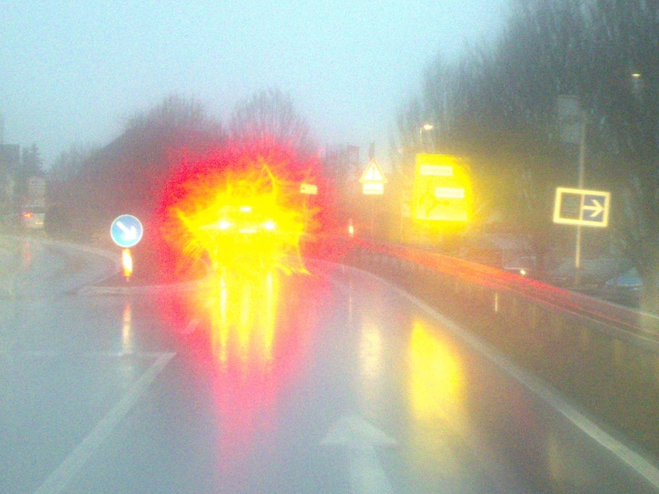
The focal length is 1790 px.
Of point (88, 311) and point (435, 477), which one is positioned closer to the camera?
point (88, 311)

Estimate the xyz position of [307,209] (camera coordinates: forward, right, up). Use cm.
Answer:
(6424, -79, 132)

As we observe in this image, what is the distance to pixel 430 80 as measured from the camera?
1824 inches

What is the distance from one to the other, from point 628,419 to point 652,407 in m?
1.12

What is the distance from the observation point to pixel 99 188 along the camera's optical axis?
109ft

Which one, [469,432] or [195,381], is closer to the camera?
[195,381]

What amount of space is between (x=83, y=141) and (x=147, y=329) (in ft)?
11.9

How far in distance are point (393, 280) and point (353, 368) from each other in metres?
7.57

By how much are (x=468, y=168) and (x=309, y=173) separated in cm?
1819

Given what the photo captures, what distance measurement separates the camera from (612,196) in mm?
24414

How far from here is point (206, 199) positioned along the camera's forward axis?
33.4 metres

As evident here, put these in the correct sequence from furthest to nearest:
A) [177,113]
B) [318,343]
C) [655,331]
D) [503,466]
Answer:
[318,343], [503,466], [177,113], [655,331]

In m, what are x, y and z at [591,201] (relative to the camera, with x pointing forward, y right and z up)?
(24.34, 3.56, 0.62)

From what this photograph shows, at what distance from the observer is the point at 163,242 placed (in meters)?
33.4

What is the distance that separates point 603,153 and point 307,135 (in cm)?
2949

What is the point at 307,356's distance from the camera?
64228mm

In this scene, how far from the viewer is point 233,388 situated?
33376mm

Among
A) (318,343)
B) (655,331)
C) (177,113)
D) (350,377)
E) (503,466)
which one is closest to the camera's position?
(655,331)

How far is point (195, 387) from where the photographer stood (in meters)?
33.5

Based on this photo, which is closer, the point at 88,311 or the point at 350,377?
the point at 88,311

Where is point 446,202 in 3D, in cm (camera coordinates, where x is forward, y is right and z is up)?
(4649, 304, 115)

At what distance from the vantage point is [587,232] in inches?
961

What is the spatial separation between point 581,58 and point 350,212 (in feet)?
74.9
